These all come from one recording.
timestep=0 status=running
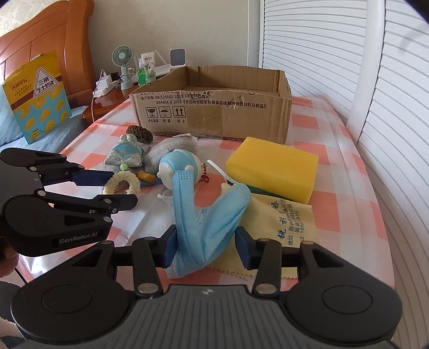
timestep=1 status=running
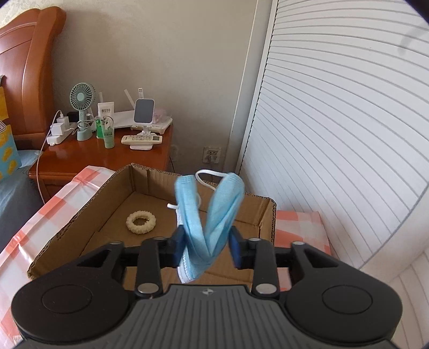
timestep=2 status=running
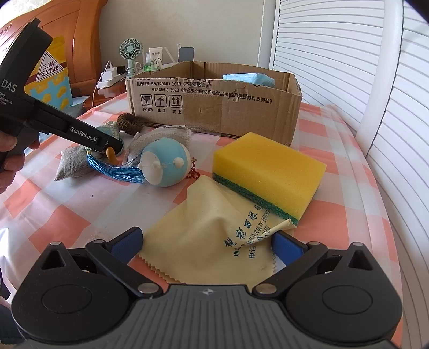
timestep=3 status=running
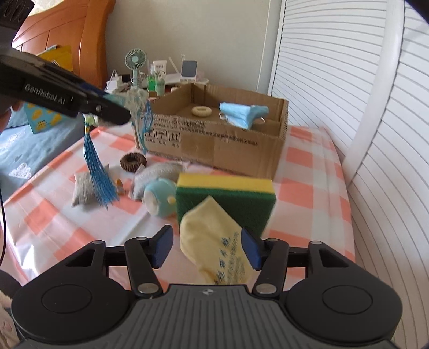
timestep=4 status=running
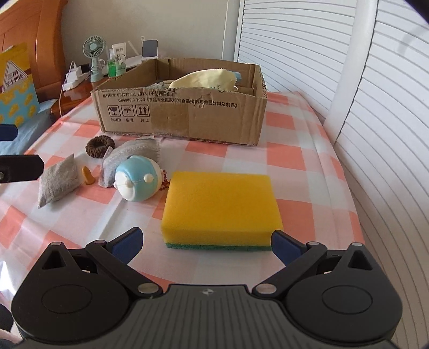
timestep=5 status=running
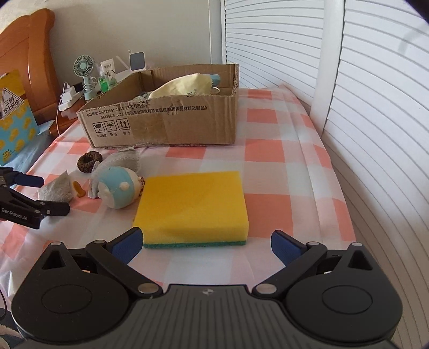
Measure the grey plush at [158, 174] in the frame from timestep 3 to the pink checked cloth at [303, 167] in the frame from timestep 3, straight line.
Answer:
Approx. 25.8 centimeters
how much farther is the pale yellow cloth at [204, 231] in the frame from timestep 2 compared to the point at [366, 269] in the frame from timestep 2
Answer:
Approx. 7.8 centimeters
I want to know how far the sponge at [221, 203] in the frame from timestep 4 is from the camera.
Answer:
Approx. 16.7 centimeters
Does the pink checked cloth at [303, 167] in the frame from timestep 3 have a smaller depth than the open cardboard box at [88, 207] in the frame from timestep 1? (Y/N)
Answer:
N
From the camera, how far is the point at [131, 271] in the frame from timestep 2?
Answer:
Approx. 6.5 centimeters
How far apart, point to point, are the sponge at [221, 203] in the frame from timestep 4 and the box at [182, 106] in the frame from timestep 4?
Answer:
Approx. 14.7 centimeters
